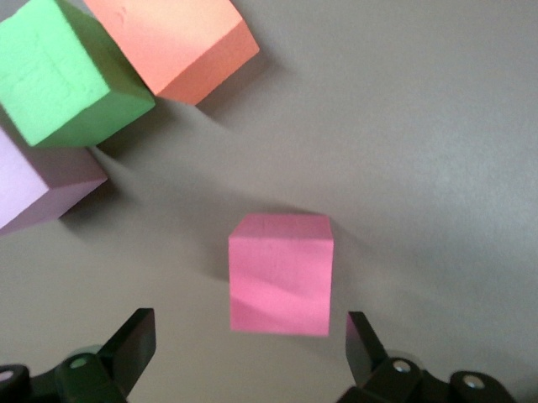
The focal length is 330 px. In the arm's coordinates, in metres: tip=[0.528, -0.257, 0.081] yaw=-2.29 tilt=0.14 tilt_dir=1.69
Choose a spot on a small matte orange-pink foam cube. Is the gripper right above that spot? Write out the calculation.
Small matte orange-pink foam cube: at (183, 45)
Going straight down, the gripper lands at: (258, 301)
Error right in the picture ≈ -0.035 m
Error up in the picture ≈ 0.141 m
Picture right, in the arm's axes = (cos(yaw), sin(yaw)) = (cos(-2.29), sin(-2.29)) = (-0.659, -0.752)
Picture up, in the arm's axes = (-sin(yaw), cos(yaw)) = (0.752, -0.659)
Move = error right · picture right + error up · picture up = -0.035 · (-0.659, -0.752) + 0.141 · (0.752, -0.659) = (0.129, -0.067) m
Target = tip + move = (0.528, -0.257) + (0.129, -0.067) = (0.657, -0.324) m
Length of the move = √(0.129² + (-0.067)²) = 0.145 m
Lined up (within 0.02 m)? 0.145 ≥ 0.02, so no
